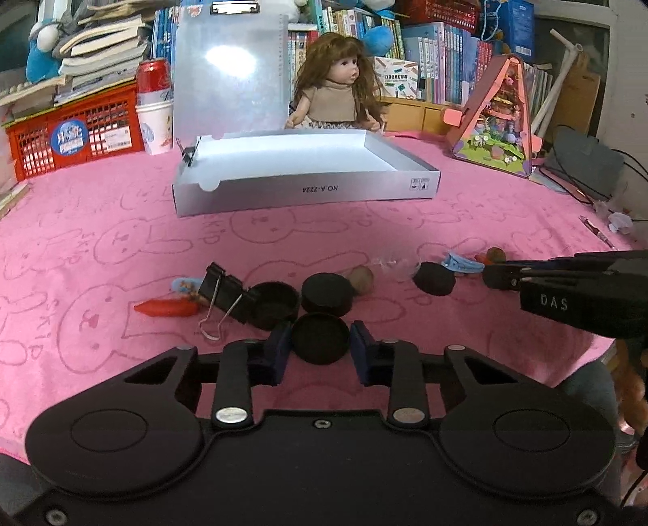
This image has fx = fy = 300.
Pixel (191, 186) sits 10.2 inches from the camera.
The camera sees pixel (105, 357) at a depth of 5.5 inches.
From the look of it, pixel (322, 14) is 19.9 inches from the camera.
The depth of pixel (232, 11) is 16.6 inches.
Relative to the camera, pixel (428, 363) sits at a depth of 3.5 inches.
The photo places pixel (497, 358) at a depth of 6.3 inches.
